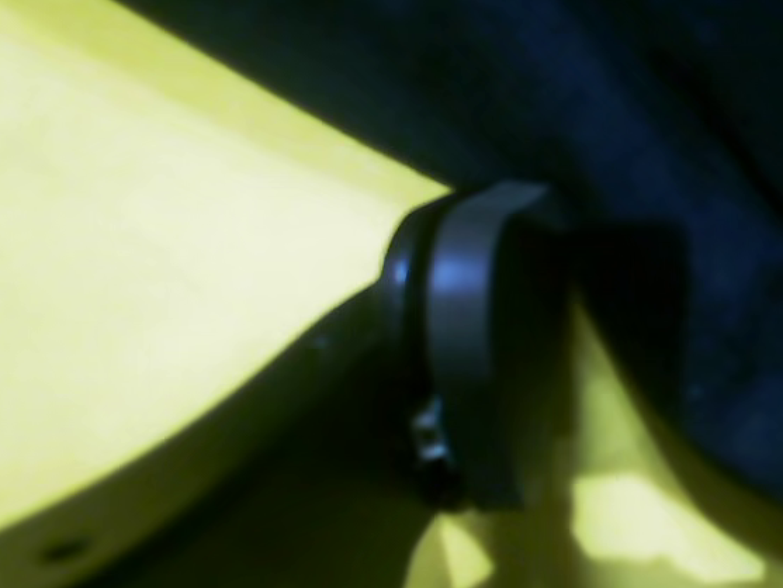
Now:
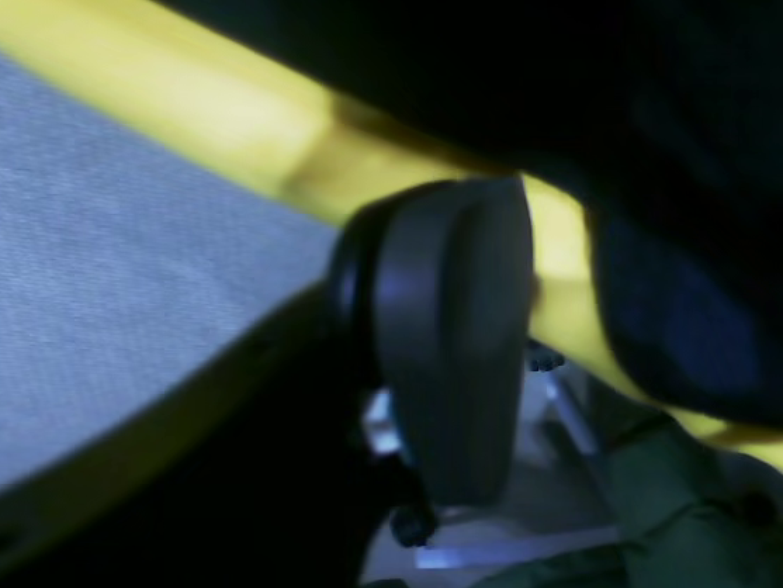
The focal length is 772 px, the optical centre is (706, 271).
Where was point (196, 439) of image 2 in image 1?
on the gripper
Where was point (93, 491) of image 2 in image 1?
on the gripper
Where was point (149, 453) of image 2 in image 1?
on the gripper
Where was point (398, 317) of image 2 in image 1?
on the gripper
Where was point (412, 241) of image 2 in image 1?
on the gripper
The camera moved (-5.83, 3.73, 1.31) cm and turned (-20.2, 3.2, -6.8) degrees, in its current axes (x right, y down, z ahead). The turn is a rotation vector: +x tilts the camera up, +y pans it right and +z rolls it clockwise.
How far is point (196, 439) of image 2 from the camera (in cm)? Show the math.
Match in image 1: it moves with the camera, so can't triangulate
Depth by eye ≈ 6.2 cm
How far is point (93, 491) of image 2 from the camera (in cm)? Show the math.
Match in image 1: it moves with the camera, so can't triangulate
Depth by eye ≈ 5.6 cm
